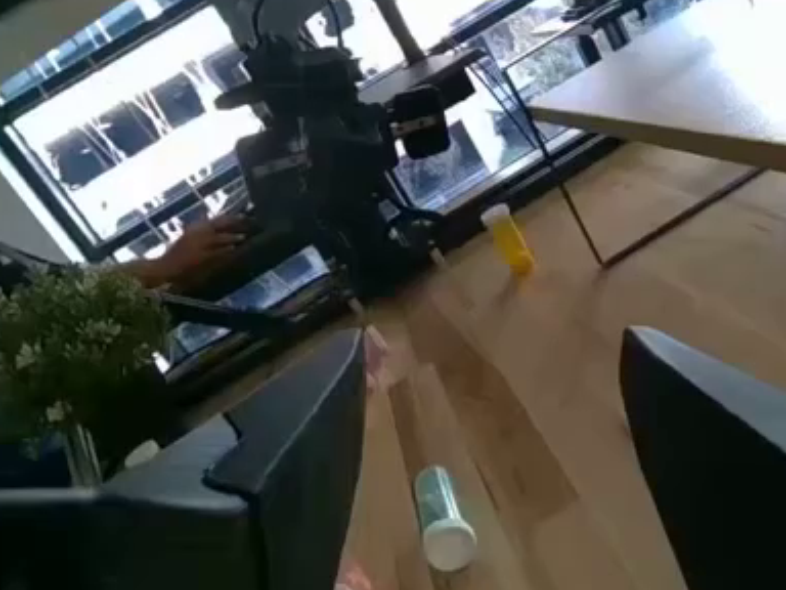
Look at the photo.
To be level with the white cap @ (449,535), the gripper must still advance 16.4 cm.
